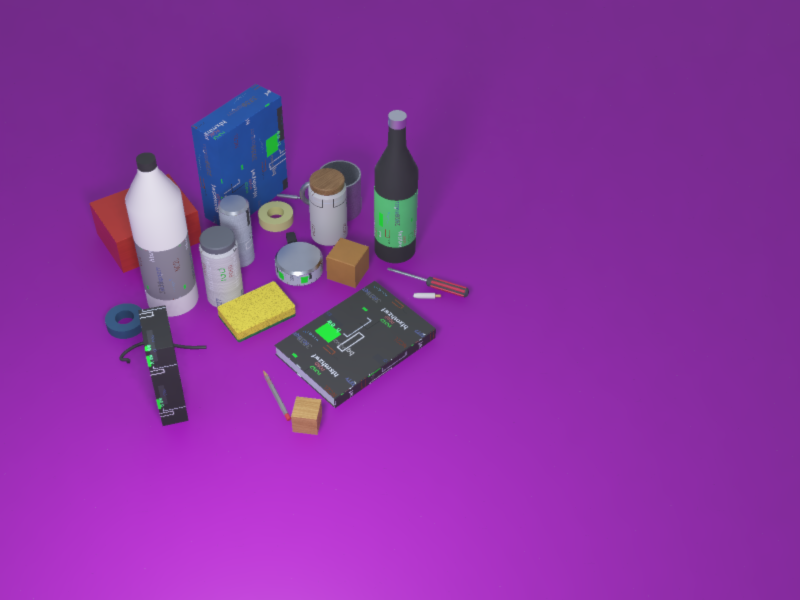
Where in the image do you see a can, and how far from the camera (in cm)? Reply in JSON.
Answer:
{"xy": [239, 225], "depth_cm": 185.5}

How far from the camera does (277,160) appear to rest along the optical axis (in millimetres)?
2016

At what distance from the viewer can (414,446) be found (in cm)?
166.6

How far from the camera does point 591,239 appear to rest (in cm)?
200.0

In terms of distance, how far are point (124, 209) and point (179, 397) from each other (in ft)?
1.455

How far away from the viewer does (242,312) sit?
71.65 inches

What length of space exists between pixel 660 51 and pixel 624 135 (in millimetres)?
337

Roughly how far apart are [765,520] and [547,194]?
2.537ft

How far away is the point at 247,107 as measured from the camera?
190.7cm

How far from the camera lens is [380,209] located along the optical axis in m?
1.867

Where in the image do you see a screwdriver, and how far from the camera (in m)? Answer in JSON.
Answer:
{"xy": [439, 284], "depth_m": 1.888}

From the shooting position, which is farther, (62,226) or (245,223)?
(62,226)

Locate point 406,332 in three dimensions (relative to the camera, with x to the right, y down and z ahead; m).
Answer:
(0.011, 0.055, 1.799)

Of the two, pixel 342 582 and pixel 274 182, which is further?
pixel 274 182

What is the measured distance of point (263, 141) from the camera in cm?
195.3

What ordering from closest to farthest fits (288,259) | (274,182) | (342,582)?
(342,582), (288,259), (274,182)

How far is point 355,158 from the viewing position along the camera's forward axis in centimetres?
215.3

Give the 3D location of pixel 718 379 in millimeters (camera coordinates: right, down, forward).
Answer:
(526, 131, 1770)

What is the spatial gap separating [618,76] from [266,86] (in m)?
0.773
